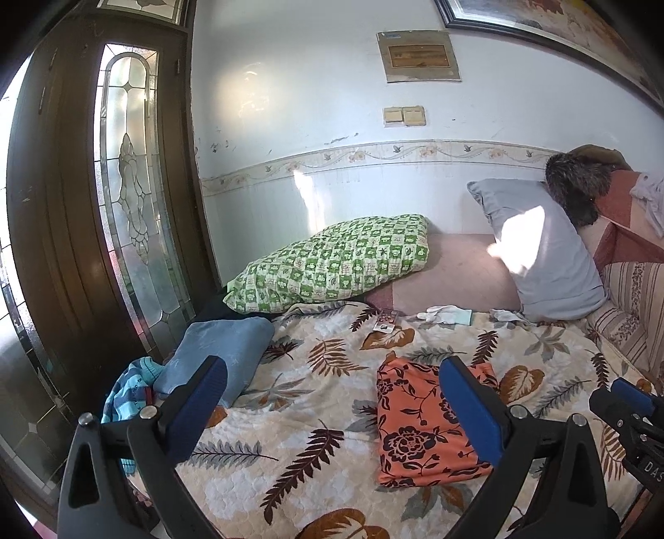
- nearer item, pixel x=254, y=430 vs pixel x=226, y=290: pixel x=254, y=430
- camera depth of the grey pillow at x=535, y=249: 59 centimeters
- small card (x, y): x=386, y=321
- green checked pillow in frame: yes
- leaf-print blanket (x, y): x=316, y=394
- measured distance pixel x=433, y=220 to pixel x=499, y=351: 62 centimeters
